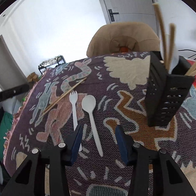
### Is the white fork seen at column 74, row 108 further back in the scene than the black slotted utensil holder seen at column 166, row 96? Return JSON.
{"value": true}

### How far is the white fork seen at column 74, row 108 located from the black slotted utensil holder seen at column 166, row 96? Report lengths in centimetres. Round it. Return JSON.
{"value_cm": 21}

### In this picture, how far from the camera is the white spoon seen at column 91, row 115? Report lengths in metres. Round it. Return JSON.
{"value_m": 0.21}

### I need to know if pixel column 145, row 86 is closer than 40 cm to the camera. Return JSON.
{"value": true}

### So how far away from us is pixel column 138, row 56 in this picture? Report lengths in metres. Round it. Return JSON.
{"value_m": 0.36}

